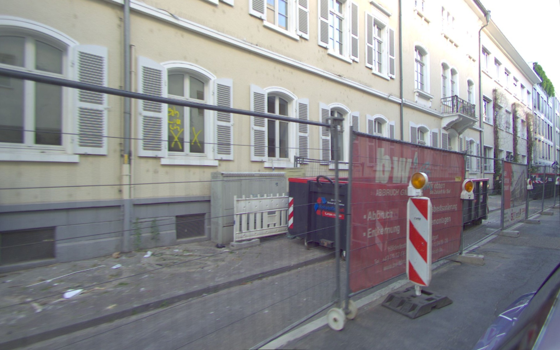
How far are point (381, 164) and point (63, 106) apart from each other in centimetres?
557

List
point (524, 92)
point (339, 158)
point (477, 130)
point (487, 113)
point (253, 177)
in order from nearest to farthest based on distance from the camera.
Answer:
1. point (339, 158)
2. point (253, 177)
3. point (477, 130)
4. point (487, 113)
5. point (524, 92)

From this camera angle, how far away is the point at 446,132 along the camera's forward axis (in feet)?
54.5

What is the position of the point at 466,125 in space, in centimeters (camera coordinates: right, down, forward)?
(1176, -276, 1789)

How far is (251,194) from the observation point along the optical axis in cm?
668

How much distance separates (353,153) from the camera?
10.6 feet

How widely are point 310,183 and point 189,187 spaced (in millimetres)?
2811

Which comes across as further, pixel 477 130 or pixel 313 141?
pixel 477 130

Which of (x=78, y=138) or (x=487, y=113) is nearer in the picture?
(x=78, y=138)

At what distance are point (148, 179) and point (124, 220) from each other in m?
0.93

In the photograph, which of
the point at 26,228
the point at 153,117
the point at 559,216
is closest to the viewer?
the point at 26,228

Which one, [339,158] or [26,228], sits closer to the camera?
[339,158]

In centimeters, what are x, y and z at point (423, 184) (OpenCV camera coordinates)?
(215, 17, 422)

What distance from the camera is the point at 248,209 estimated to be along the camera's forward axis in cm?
657

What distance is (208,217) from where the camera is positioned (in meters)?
6.95

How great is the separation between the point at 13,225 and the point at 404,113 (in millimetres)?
14019

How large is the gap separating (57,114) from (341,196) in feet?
17.6

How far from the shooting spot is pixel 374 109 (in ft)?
39.2

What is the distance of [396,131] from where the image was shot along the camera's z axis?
43.1 ft

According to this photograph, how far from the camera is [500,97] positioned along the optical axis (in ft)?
81.0

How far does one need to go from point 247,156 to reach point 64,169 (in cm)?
402

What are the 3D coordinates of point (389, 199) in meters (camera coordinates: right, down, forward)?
(1.45, 0.34, 3.73)

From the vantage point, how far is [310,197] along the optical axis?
6.30 m
